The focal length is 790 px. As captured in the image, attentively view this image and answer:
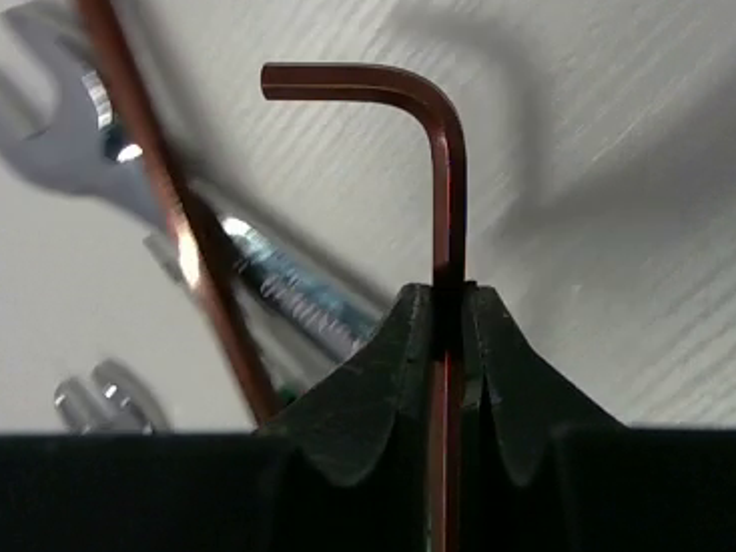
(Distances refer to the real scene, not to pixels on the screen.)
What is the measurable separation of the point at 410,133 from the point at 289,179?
3.2 cm

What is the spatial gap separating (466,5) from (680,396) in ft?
0.287

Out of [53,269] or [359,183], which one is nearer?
[359,183]

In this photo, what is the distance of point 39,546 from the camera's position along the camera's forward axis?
0.034 m

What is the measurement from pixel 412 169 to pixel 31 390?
15.6 cm

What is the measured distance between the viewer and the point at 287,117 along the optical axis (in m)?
0.164

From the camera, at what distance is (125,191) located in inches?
7.57

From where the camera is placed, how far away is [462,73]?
14.2 centimetres

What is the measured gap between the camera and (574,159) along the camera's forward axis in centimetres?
14.1

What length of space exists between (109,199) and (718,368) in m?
0.143

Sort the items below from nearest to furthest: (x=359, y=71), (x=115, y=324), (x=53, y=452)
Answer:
(x=53, y=452), (x=359, y=71), (x=115, y=324)

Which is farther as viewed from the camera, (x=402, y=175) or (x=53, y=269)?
(x=53, y=269)

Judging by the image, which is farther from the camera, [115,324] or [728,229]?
[115,324]

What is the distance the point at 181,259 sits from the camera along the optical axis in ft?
0.596

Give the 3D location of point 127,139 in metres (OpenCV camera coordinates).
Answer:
(-0.054, -0.031, 0.181)

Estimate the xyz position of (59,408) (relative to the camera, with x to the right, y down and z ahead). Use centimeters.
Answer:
(-9.2, 3.9, 25.2)

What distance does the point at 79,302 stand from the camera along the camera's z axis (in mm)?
223

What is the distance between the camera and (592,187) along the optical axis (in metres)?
0.142

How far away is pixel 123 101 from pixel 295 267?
0.051m

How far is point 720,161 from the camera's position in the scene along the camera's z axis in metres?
0.129

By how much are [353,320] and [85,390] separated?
0.103 m

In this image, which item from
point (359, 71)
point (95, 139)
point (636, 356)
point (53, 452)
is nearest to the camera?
point (53, 452)

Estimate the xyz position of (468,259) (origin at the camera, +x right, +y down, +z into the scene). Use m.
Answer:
(0.021, -0.003, 0.162)
